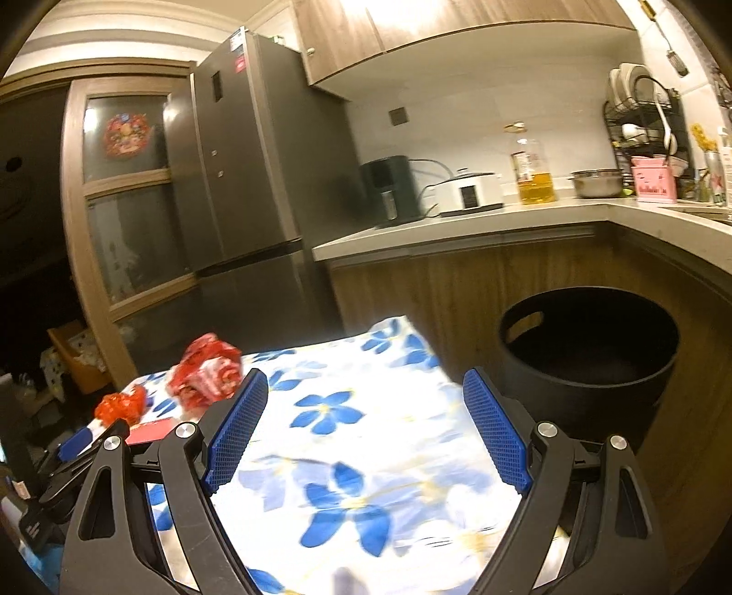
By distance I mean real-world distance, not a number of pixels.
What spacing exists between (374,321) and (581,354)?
0.77 metres

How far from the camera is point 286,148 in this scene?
2.962ft

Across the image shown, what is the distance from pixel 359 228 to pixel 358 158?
1.382ft

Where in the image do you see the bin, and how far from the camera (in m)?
(590, 361), 0.306 m

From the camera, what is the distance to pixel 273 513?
192mm

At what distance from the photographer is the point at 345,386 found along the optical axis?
0.40m

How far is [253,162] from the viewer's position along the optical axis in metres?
0.85

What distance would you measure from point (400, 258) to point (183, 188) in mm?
1078

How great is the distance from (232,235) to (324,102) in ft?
2.57

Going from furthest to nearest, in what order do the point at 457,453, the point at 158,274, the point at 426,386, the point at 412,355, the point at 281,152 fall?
1. the point at 158,274
2. the point at 281,152
3. the point at 412,355
4. the point at 426,386
5. the point at 457,453

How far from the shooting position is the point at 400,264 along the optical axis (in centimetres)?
90.8

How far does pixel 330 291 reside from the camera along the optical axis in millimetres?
1084

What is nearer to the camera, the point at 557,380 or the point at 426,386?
the point at 557,380

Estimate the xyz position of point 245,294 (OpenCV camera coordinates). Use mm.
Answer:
(-489, -22, 1099)

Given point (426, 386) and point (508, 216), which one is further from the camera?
point (508, 216)

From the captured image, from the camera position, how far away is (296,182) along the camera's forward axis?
3.129ft

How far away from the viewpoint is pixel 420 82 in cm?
109.3

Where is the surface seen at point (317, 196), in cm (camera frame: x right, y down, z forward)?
(-18.3, -41.1, 106.1)
